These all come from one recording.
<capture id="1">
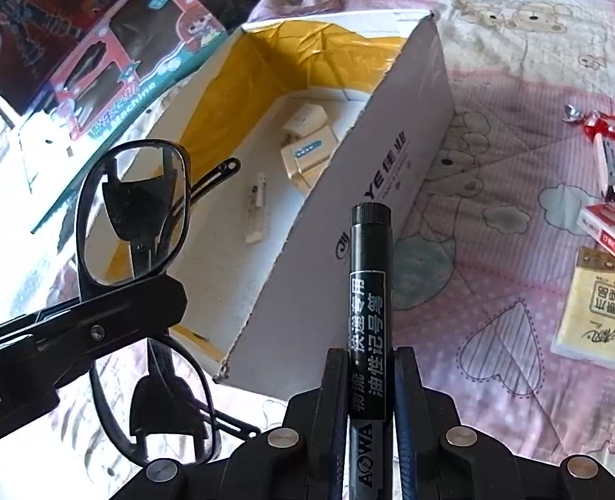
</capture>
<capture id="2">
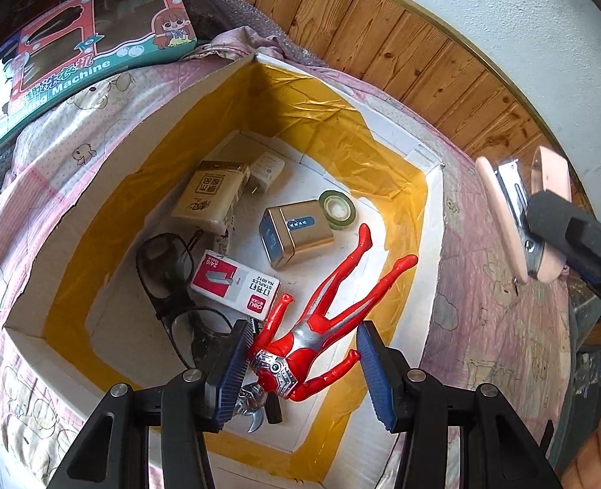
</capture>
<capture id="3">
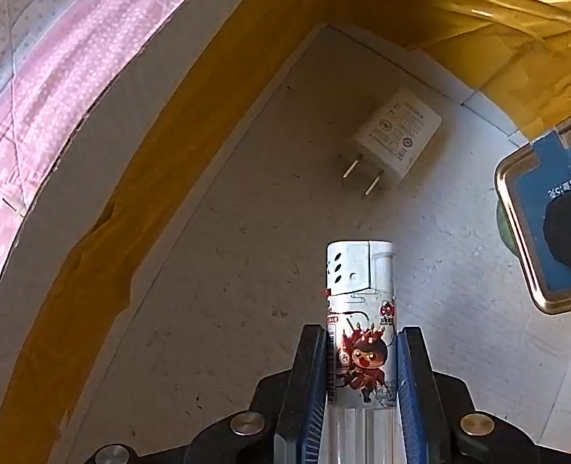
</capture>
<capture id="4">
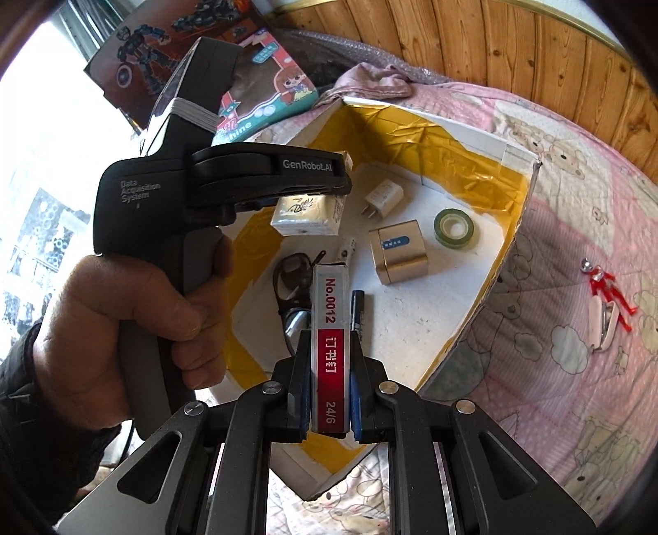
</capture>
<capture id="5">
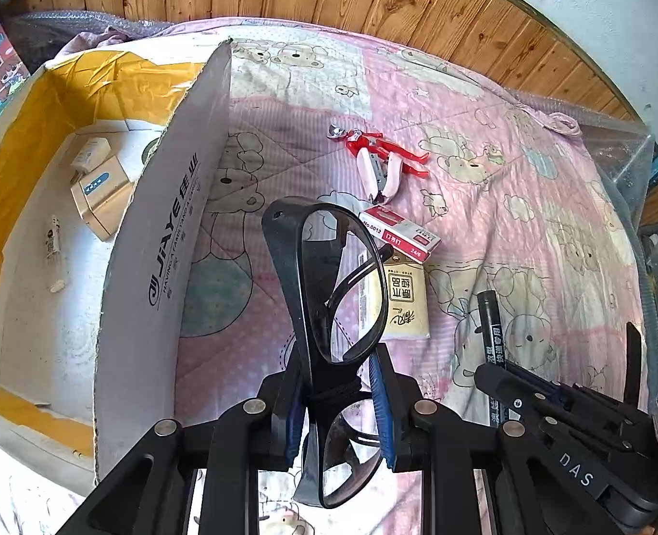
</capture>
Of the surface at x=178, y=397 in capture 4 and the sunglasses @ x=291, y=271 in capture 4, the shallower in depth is the surface at x=178, y=397 in capture 4.
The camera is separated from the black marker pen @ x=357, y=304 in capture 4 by 27 cm.
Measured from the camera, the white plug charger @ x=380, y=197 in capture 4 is 30 cm away.
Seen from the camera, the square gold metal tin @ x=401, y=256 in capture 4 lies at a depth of 24 cm.
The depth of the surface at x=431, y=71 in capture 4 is 37 cm.
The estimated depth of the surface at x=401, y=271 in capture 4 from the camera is 25 cm.
